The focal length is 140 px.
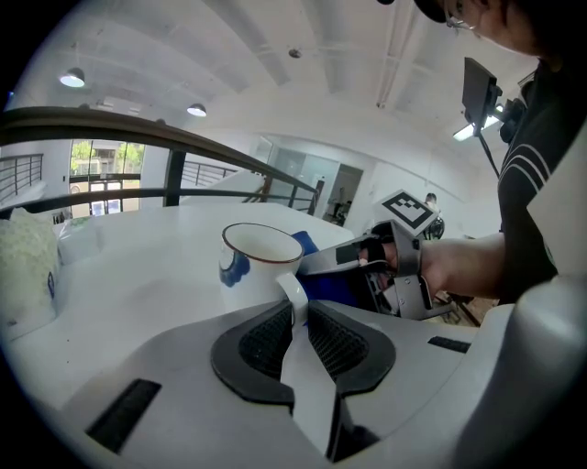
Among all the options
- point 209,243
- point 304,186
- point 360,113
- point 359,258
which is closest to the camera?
point 359,258

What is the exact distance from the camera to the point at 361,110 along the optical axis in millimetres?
2519

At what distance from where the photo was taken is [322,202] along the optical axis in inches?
189.36

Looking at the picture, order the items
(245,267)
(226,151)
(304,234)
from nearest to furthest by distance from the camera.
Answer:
(245,267), (304,234), (226,151)

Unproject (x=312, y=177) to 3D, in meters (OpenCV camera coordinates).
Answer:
(0.512, -2.026, 4.784)

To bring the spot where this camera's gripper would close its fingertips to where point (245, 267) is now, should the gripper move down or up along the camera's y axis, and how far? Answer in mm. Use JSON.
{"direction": "up", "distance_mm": 24}

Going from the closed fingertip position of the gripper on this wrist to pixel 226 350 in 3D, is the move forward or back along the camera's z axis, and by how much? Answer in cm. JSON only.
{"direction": "back", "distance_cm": 6.2}

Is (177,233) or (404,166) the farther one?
(404,166)

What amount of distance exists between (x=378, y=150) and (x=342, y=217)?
97.56 inches

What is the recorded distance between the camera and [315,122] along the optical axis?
287.7cm

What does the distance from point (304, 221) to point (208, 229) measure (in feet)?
1.807

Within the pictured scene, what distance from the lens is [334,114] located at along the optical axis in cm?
271.1

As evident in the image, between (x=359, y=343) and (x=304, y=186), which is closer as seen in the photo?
(x=359, y=343)

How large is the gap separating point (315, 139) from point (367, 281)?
3.708 m

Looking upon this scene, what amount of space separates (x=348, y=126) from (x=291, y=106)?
62.39 inches

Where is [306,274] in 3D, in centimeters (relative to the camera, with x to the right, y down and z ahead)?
(1.1, 5.0, 16.3)

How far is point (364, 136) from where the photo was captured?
2685 mm

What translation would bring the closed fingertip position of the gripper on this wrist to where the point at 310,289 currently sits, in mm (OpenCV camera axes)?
(7, 17, 55)

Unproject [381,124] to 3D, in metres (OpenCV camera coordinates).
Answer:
(1.965, -2.598, 2.495)

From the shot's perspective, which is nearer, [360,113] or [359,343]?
[359,343]

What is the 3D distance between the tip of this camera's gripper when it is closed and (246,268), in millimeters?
58

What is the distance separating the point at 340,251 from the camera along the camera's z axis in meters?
0.154

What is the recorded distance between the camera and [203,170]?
13.570ft

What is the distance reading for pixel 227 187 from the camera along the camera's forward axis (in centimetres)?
245.5

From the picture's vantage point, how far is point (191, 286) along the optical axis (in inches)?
6.36

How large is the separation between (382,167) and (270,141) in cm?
381.4

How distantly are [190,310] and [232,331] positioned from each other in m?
0.124
